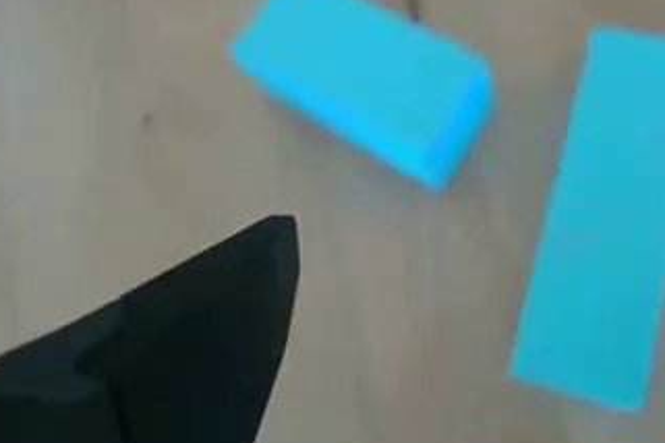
Question: If a flashlight at the shorter mint block at pixel [363, 75] were aimed straight at the long mint bar, which way across the photo would its beam point, right or left?
Answer: right

Question: A person stands across from the camera looking straight at it. To that person, is the long mint bar on the left or right side of the shorter mint block at pixel [363, 75]?
Answer: left

